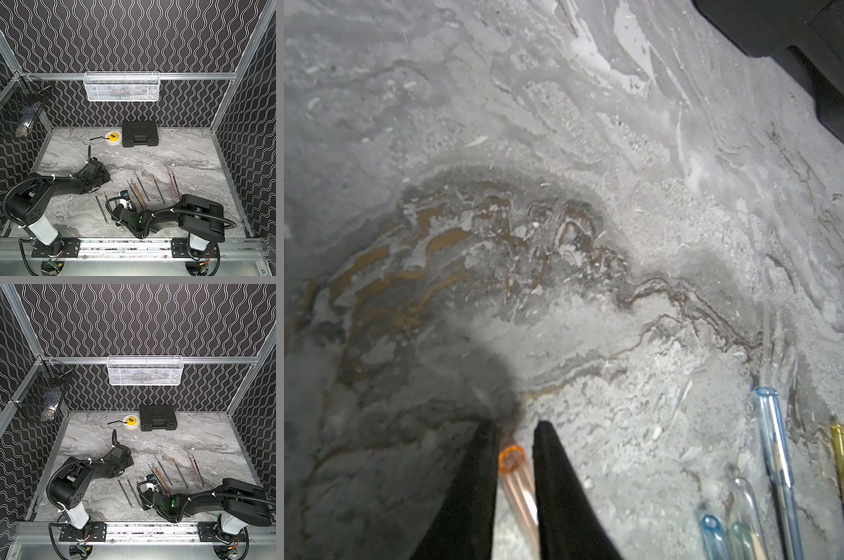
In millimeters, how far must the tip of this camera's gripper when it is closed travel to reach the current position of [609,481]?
49

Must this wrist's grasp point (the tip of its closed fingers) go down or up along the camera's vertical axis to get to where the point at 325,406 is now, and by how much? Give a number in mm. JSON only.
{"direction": "up", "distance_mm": 17}

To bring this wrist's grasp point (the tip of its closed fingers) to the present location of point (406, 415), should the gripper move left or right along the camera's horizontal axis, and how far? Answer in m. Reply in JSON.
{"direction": "left", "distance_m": 0.029}

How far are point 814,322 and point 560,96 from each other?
22.9cm

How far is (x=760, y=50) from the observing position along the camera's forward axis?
205 mm

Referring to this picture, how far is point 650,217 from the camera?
0.488ft

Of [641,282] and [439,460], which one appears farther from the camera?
[641,282]

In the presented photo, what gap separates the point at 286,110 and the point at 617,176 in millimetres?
115

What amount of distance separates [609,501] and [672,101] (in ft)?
0.56

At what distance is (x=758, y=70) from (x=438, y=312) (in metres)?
0.25

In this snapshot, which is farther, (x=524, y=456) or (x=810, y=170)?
(x=810, y=170)

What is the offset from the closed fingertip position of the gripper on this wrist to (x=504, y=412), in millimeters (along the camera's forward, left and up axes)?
(4, 5, 7)

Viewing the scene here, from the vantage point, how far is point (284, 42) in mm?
68

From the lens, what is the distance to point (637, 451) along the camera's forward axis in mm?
135

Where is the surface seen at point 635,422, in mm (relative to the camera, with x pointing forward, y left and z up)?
(135, -27, -54)

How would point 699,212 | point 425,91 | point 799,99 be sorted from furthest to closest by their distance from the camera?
point 799,99 > point 699,212 > point 425,91

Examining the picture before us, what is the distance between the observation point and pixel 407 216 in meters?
0.09

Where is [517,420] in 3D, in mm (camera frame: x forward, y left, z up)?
(103, 16, -43)

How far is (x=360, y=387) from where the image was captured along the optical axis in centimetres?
7.5

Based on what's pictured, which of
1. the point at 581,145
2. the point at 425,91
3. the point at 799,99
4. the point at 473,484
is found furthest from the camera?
the point at 799,99

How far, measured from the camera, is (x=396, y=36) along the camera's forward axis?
8.5 centimetres

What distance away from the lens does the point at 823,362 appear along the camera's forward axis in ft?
0.80

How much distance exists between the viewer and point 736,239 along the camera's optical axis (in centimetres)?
19.1

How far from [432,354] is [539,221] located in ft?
0.18

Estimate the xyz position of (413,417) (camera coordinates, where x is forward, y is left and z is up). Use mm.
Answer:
(83, 42, -36)

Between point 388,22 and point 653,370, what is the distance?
0.15 metres

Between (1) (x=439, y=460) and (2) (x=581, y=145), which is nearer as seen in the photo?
(1) (x=439, y=460)
